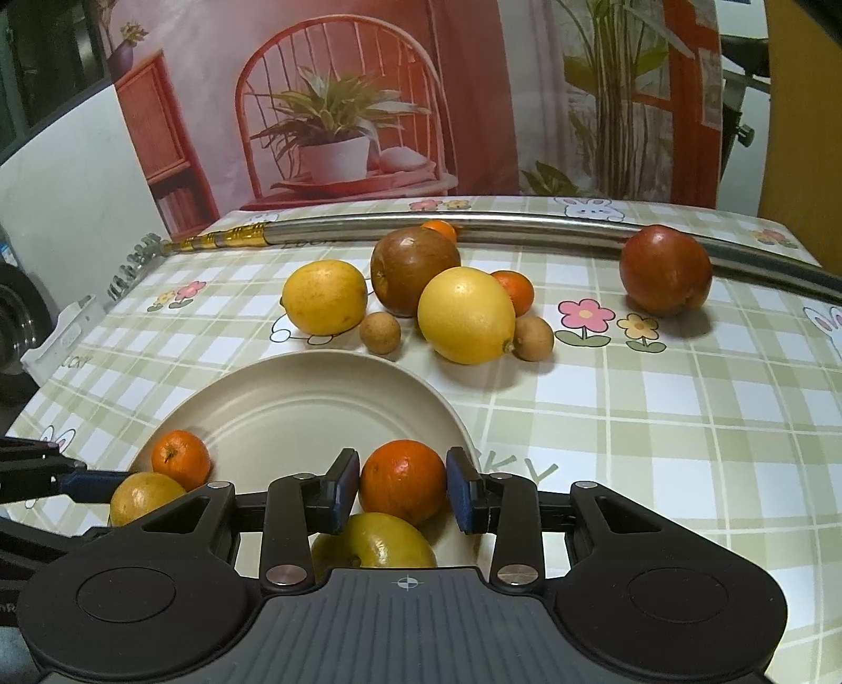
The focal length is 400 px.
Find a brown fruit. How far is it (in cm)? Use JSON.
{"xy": [408, 257], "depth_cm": 25.2}
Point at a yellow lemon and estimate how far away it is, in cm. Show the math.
Position in the image: (466, 312)
Edges: (418, 308), (515, 322)
Apparent span = √((515 - 418)² + (322 - 308)²) = 98 px
Real span ≈ 5.7 cm
Depth = focal length · real span / apparent span = 400 · 5.7 / 98 = 23.3 cm
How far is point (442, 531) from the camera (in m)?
0.143
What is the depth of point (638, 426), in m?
0.188
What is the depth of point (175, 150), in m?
0.678
